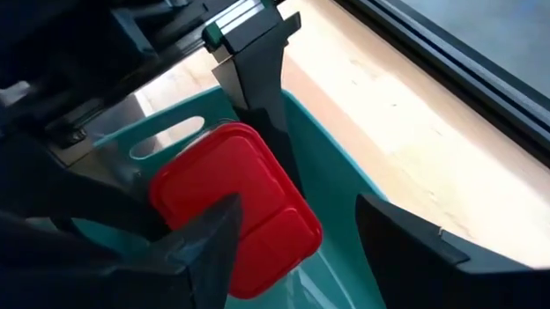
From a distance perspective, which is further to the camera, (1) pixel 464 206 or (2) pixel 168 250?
(1) pixel 464 206

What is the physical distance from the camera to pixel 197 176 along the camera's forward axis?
0.105m

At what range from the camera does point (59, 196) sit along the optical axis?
0.091 m

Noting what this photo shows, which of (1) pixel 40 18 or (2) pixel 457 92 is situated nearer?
(1) pixel 40 18

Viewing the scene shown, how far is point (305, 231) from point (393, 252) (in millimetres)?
41

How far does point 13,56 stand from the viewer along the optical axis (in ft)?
0.243

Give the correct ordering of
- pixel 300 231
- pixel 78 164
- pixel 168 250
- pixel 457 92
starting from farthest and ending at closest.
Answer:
pixel 457 92, pixel 300 231, pixel 78 164, pixel 168 250

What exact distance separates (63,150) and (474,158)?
0.280m

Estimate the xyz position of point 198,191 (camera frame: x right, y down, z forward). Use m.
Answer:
(-0.028, 0.014, 0.106)

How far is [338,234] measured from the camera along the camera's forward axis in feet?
0.632

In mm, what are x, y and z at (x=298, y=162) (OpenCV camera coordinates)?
(16, 6, 198)

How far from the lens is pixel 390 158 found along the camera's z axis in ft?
0.788

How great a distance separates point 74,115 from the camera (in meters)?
0.093

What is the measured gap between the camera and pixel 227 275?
84 mm

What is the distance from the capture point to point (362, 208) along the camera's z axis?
100 millimetres

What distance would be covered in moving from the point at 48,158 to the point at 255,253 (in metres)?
0.077

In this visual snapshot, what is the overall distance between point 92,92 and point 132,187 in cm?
3.6

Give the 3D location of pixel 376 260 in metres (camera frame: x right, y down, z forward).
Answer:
(0.032, 0.033, 0.090)

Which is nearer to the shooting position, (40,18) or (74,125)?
(40,18)

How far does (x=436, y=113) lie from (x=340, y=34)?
0.425 feet

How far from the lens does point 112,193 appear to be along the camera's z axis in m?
0.099

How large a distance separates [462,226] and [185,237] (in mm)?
221

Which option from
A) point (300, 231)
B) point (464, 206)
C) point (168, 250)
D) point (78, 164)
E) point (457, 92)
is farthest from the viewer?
point (457, 92)
